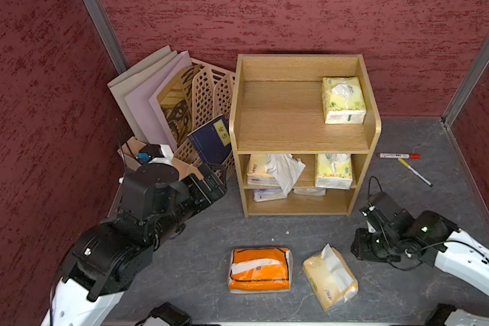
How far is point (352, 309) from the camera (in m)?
0.808
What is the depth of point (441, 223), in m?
0.545
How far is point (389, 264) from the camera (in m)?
0.659
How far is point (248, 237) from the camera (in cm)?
92.8
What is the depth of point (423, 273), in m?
0.868
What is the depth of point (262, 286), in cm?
78.7
